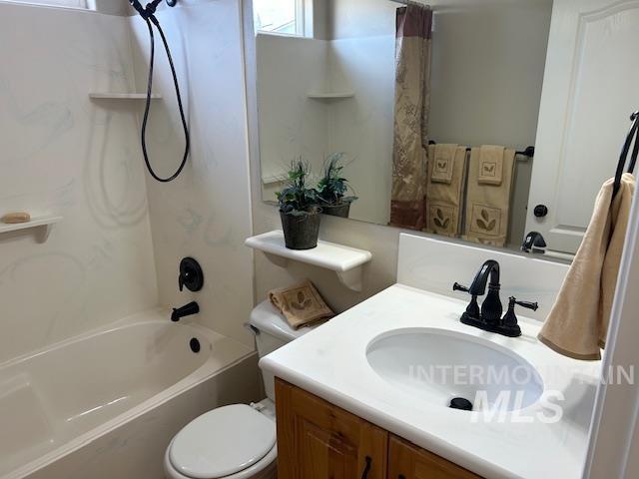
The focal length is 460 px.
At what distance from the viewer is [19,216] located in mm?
1887

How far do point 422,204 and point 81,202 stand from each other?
5.18 feet

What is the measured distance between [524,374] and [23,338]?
2021mm

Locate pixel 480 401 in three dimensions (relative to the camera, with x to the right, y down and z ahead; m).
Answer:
(0.40, 0.41, 1.15)

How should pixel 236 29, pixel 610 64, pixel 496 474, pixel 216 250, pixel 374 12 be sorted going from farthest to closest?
pixel 216 250 > pixel 236 29 > pixel 374 12 > pixel 610 64 > pixel 496 474

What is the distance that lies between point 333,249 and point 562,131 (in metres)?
0.78

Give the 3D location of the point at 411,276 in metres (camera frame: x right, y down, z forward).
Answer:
(0.29, 0.12, 1.45)

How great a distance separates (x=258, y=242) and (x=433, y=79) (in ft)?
2.66

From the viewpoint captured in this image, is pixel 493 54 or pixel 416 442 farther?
pixel 493 54

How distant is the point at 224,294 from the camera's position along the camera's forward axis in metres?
2.11

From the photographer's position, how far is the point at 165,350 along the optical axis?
2322 mm

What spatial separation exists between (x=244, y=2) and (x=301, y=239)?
0.89m

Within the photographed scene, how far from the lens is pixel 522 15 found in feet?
3.78

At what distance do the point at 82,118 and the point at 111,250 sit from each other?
635mm

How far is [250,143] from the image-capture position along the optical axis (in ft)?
5.92

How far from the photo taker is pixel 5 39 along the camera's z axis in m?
1.79

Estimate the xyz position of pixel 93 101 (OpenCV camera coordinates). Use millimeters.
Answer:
(-1015, -621, 2068)

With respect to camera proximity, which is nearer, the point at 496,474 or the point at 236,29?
the point at 496,474

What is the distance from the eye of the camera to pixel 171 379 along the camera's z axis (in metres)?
2.28

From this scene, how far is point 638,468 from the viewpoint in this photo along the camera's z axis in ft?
1.93

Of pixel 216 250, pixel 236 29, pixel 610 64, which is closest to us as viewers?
pixel 610 64

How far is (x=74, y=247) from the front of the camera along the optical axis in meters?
2.13

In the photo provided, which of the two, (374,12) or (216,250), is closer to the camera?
(374,12)
